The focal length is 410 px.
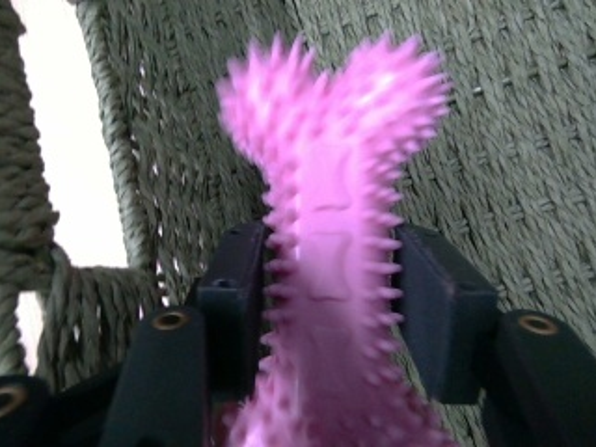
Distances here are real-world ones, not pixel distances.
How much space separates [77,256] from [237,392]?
16.2cm

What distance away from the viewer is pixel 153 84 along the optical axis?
14.9 cm

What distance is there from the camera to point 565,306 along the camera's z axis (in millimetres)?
150

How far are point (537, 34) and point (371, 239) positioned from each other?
136 millimetres

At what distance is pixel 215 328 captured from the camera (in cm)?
6.9

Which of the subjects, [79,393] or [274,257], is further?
[274,257]

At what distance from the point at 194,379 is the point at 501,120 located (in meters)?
0.153

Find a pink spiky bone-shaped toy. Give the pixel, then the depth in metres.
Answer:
[332, 270], 0.077 metres

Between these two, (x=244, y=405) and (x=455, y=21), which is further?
(x=455, y=21)

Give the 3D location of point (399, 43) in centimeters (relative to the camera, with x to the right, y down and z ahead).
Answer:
(4.2, -7.4, 16.8)

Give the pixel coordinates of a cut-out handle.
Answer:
(107,168)

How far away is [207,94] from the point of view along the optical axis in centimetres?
18.1

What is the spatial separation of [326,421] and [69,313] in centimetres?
5.2

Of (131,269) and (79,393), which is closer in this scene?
(79,393)

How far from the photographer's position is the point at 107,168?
19.8cm

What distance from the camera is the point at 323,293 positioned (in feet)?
0.249

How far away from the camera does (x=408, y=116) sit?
0.266ft

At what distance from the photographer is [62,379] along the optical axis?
0.201 ft

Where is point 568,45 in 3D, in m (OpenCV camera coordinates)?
(0.103, -0.068, 0.155)
